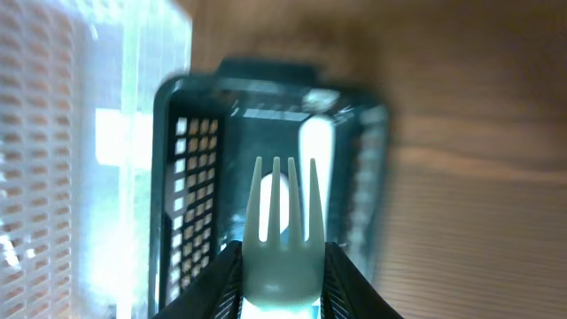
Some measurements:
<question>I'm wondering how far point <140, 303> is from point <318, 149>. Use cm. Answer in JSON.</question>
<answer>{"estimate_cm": 22.6}</answer>
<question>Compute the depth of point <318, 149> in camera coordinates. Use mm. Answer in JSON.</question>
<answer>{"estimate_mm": 233}</answer>
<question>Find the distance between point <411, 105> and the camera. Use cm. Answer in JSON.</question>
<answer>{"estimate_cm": 22.7}</answer>
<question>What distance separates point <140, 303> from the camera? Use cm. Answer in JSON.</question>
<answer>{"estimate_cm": 27.5}</answer>
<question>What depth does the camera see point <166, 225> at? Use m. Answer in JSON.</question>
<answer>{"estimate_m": 0.179}</answer>
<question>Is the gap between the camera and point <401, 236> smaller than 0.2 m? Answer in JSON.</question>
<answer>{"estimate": false}</answer>
